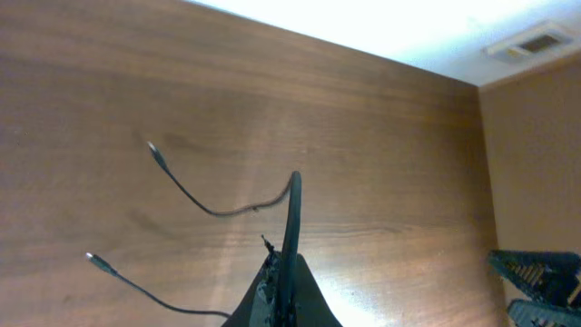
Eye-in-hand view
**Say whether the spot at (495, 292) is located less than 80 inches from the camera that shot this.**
yes

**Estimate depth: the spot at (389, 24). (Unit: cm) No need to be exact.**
~60 centimeters

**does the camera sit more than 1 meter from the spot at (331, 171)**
no

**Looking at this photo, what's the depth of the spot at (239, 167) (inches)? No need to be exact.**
~20 inches

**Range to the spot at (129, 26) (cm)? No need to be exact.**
~45 centimeters

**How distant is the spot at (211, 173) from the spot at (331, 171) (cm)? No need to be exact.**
~24 centimeters

